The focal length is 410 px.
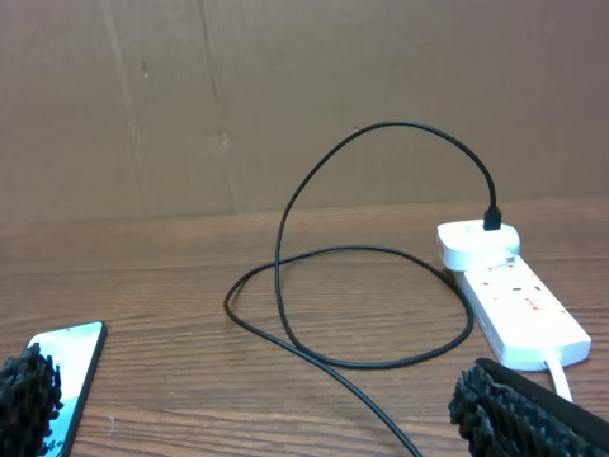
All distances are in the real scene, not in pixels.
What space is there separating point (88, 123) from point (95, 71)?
3.17 inches

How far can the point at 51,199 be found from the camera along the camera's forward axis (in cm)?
66.5

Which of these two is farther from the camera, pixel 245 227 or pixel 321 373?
pixel 245 227

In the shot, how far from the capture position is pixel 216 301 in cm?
43.8

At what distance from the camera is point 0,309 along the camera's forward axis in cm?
45.5

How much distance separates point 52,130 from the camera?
2.017 ft

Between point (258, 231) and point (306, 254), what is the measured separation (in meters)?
0.103

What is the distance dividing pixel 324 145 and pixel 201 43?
22.0 centimetres

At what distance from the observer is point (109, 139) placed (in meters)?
0.615

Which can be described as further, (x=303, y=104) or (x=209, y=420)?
(x=303, y=104)

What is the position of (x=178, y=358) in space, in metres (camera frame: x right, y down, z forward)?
(-0.114, 0.117, 0.363)

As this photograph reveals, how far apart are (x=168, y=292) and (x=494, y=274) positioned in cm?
33.9

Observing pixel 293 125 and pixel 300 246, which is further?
pixel 293 125

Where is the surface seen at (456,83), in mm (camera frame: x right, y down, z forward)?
(197, -190, 555)

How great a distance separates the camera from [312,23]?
534 millimetres

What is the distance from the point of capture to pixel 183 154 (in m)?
0.618

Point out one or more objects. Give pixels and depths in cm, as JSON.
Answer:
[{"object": "phone", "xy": [70, 362], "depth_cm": 35.4}]

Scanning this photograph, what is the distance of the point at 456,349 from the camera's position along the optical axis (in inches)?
13.84
